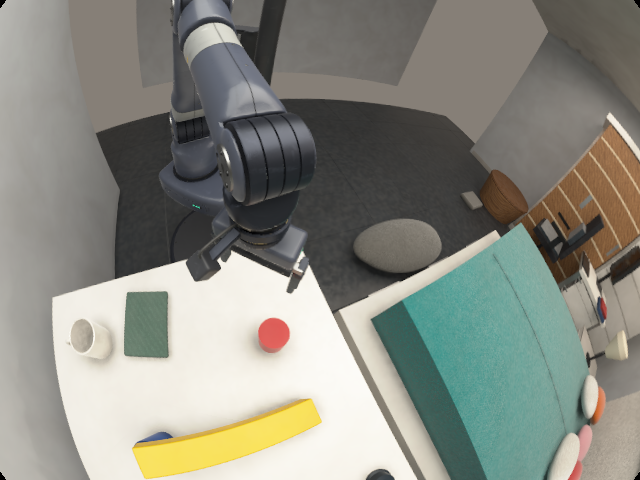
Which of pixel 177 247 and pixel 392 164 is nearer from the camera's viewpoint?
pixel 177 247

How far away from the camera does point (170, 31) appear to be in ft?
6.137

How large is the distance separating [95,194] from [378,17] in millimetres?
4723

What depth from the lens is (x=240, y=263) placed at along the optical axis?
1.898 feet

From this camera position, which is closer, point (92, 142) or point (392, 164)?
point (92, 142)

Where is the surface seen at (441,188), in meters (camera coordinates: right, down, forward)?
(1.377, -0.584, 2.417)

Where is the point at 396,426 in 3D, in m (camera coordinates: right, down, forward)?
(0.339, 0.828, 0.791)

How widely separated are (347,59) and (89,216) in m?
4.472

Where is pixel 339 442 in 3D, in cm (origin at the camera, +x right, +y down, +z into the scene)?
(4.3, 45.1, 39.5)

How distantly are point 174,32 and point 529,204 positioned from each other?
4266 millimetres

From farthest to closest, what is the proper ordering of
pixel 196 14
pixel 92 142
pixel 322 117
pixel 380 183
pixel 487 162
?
pixel 487 162, pixel 322 117, pixel 380 183, pixel 92 142, pixel 196 14

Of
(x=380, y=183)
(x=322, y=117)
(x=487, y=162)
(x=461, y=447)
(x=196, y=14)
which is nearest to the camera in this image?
(x=196, y=14)

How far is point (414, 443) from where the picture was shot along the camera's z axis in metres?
0.740

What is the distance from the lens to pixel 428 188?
2.334 m

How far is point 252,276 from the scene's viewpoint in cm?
56.8

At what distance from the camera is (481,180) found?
9.579 ft

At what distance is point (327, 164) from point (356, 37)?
3.096 meters

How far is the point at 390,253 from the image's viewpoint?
1.508m

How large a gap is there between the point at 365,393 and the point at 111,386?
604 millimetres

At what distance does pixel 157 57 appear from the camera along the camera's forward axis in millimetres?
2091

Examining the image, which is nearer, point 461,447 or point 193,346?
point 193,346

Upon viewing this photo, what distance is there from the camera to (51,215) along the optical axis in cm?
52.8

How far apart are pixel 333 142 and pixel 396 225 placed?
118.9 cm
